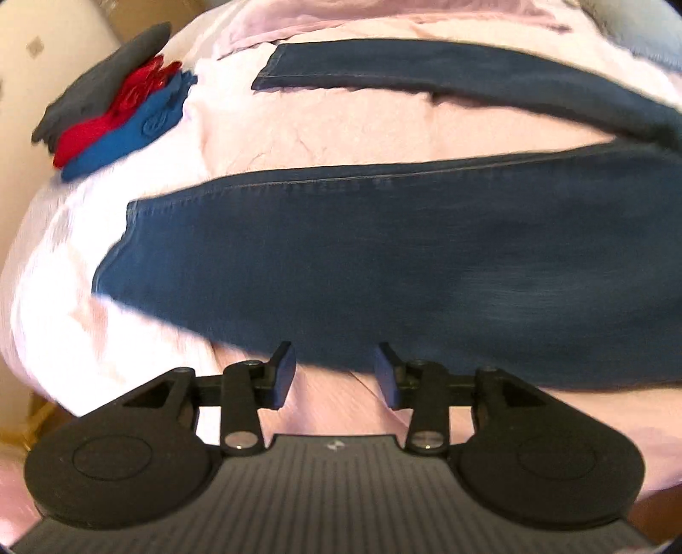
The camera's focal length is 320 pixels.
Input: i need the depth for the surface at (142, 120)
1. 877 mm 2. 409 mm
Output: 2. 409 mm
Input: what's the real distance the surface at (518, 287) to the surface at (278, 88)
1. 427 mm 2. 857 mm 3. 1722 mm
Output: 1. 427 mm
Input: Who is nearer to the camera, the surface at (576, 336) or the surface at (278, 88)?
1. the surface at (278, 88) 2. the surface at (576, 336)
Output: 2. the surface at (576, 336)
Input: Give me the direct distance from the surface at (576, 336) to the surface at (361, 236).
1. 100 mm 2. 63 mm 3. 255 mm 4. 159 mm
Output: 4. 159 mm
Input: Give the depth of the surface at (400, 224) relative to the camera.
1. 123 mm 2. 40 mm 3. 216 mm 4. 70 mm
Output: 3. 216 mm
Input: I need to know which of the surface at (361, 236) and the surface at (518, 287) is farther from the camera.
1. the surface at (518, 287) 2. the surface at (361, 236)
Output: 2. the surface at (361, 236)
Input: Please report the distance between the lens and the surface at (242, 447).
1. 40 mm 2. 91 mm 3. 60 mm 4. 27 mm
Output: 3. 60 mm
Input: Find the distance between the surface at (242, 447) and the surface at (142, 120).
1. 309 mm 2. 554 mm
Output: 2. 554 mm
